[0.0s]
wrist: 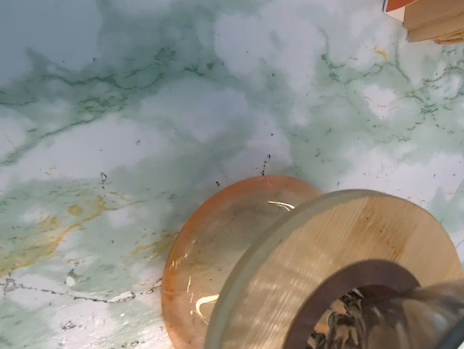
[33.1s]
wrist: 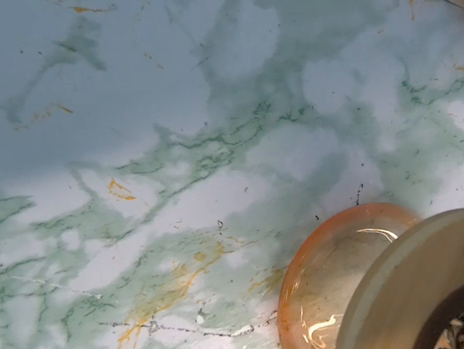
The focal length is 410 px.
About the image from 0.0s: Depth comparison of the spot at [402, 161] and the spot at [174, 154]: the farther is the spot at [402, 161].
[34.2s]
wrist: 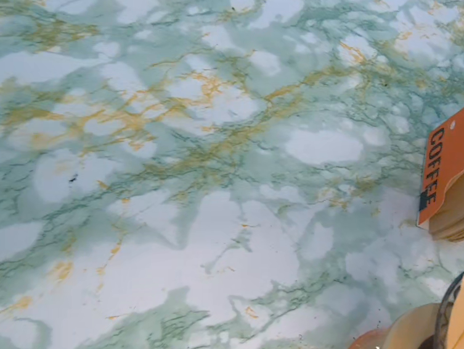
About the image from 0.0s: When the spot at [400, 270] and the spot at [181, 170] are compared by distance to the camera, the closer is the spot at [400, 270].
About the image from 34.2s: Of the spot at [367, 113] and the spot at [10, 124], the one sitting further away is the spot at [367, 113].
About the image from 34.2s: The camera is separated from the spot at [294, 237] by 376 millimetres.
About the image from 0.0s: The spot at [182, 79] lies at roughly 201 millimetres from the camera.
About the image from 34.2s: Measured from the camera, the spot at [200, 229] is 368 millimetres away.
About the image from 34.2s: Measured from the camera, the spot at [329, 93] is 450 millimetres away.
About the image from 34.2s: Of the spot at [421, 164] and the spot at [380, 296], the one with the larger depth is the spot at [421, 164].
